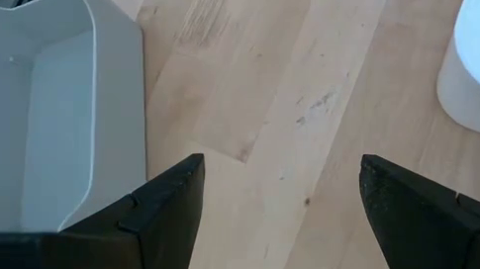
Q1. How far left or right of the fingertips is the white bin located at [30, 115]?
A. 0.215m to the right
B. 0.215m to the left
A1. B

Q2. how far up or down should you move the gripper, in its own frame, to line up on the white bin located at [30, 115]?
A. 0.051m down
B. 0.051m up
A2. A

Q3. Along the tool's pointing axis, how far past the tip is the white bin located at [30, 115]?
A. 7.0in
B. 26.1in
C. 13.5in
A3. A

